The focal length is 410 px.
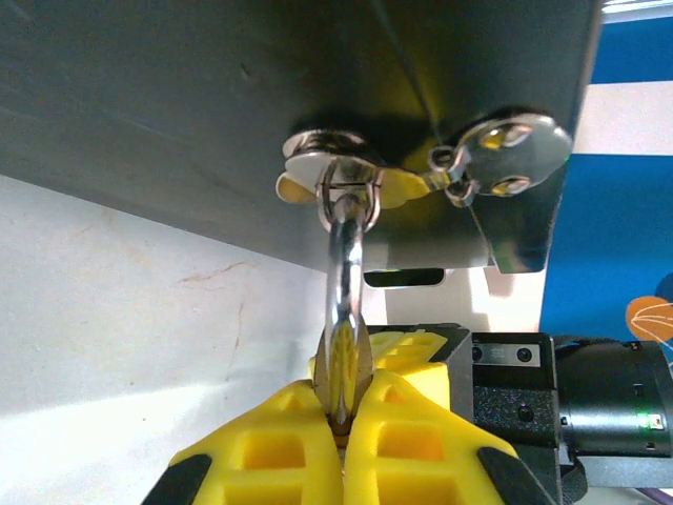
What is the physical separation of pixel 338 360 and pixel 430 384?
6.0 centimetres

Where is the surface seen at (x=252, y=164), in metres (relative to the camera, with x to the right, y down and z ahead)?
(-0.015, -0.015, 0.072)

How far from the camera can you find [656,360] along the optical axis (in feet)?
0.664

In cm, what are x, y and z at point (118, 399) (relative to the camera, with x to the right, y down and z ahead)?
(-6.9, 4.7, 12.9)

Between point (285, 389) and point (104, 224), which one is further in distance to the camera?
point (104, 224)

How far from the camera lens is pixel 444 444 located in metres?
0.066

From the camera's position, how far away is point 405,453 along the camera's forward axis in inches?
2.81

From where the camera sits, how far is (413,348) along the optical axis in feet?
0.463

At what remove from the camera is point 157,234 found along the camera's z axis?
0.135m

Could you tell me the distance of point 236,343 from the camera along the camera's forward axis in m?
0.178

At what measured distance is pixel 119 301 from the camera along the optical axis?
12.5 centimetres

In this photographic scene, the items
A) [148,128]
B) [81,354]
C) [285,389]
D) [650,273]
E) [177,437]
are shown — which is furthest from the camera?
[650,273]

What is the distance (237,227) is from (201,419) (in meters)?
0.095

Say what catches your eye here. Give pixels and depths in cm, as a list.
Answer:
- clasp (505, 158): 5.9 cm
- painted box (211, 85): 5.1 cm
- silver shackle (346, 264): 6.9 cm

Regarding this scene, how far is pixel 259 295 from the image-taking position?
189mm

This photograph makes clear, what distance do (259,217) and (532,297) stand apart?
0.601m

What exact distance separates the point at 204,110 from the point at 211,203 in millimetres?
39

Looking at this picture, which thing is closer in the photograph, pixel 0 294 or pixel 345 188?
pixel 345 188
